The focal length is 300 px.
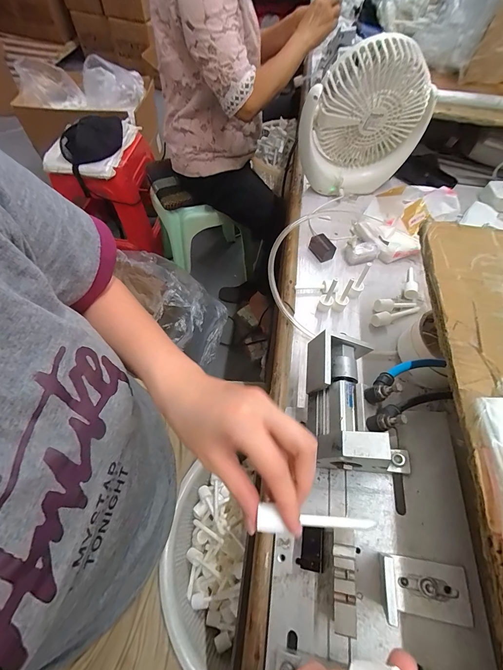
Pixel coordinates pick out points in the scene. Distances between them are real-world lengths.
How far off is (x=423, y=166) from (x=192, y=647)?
2.861ft

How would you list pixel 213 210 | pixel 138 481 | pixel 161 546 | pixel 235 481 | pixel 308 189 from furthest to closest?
1. pixel 213 210
2. pixel 308 189
3. pixel 161 546
4. pixel 138 481
5. pixel 235 481

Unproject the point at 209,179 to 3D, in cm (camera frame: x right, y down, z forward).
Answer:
(-11.7, -43.6, 85.1)

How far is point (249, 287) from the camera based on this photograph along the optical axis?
131.4 cm

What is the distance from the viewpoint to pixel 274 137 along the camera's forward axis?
950mm

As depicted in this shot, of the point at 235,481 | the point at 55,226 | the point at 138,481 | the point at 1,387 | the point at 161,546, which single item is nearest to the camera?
the point at 1,387

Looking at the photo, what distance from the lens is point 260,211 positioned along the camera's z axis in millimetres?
848

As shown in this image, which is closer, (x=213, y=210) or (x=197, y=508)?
(x=197, y=508)

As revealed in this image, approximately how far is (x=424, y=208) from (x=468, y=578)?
469mm

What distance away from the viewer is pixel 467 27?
507 millimetres

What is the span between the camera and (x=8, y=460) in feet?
0.559

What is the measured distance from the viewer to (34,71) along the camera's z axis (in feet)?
3.942

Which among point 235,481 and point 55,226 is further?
point 55,226

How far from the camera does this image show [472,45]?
1.664ft

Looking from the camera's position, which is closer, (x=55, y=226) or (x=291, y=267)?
(x=55, y=226)

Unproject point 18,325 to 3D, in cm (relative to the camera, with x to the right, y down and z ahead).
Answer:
(-13.9, -0.6, 18.2)

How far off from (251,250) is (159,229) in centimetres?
39.4

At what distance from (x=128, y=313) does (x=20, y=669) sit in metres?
0.258

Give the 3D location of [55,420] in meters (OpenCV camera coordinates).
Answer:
(-0.125, 0.055, 0.194)

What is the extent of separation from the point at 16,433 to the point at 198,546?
0.411m

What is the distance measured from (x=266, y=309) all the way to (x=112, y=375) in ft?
2.849

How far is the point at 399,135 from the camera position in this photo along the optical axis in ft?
1.631

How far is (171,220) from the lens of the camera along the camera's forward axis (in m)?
1.009
